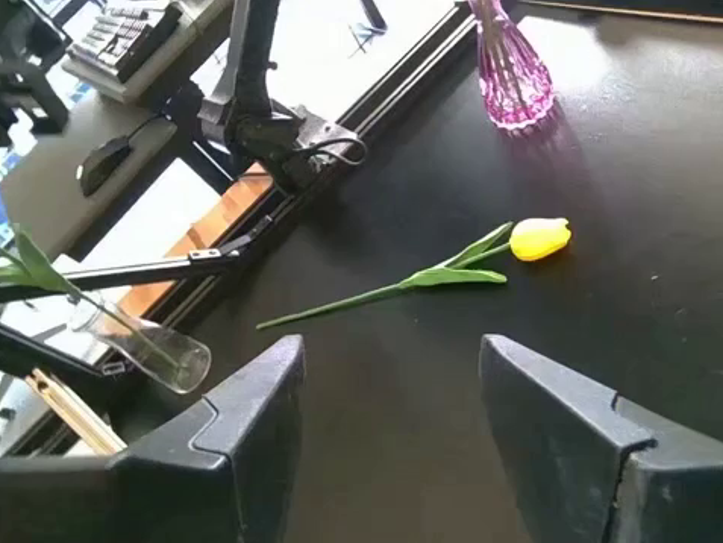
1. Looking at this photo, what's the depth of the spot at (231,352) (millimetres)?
552 millimetres.
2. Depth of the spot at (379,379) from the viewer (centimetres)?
43.3 centimetres.
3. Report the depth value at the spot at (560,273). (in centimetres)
40.3 centimetres.
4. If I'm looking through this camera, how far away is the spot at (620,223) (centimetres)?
40.1 centimetres.
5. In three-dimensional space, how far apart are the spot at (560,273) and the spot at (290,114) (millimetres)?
366 millimetres.
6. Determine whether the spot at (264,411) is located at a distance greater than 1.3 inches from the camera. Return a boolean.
True
